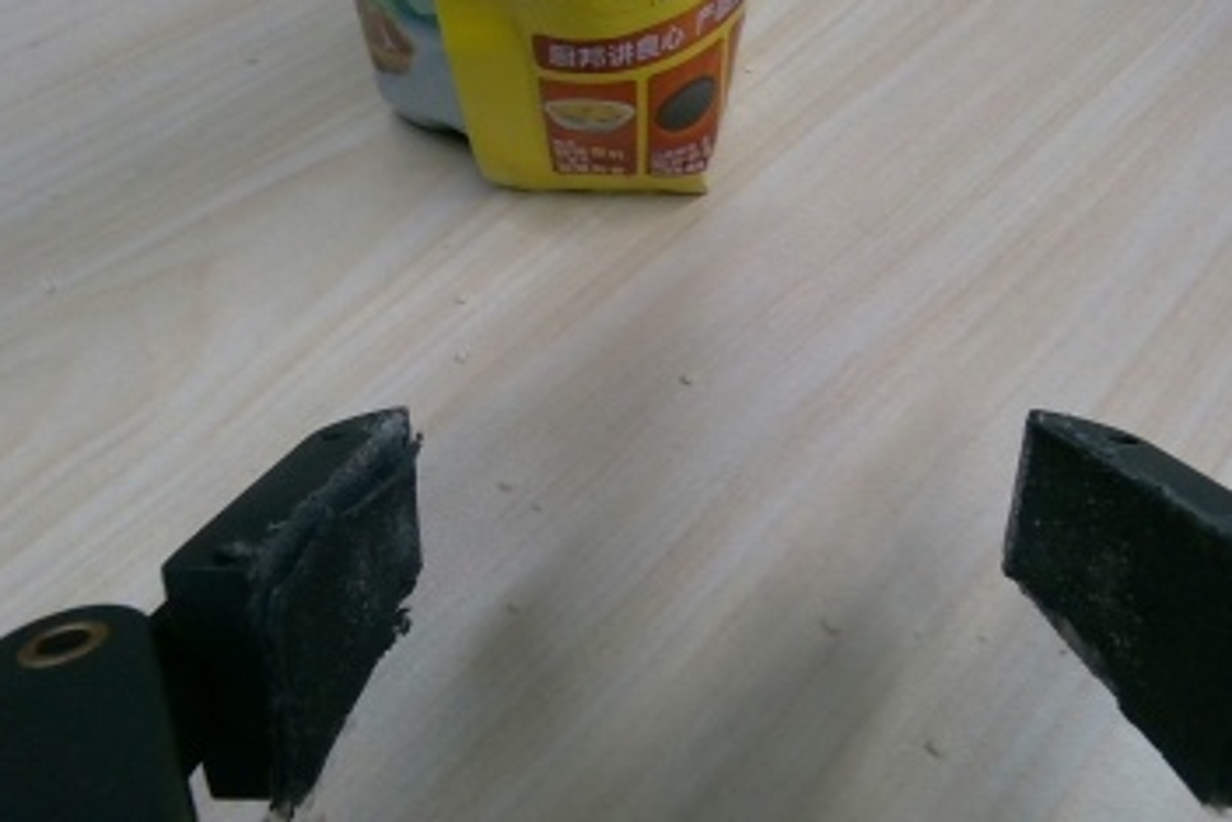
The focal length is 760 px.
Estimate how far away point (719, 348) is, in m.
0.145
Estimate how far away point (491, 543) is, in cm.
12.7
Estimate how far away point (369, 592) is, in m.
0.081
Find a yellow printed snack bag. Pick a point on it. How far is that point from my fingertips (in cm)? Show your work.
Where the fingertips would meet: pixel (712, 453), depth ≈ 11.4 cm
Yellow printed snack bag: pixel (572, 71), depth ≈ 12.0 cm
Forward = object depth - fingertip depth = 12.0 - 11.4 = 0.6 cm
Right of the fingertips ≈ -2.2 cm
Down from the fingertips ≈ -6.0 cm
Total distance = √(forward² + right² + down²) = √(0.6² + (-2.2)² + (-6.0)²) = 6.4 cm
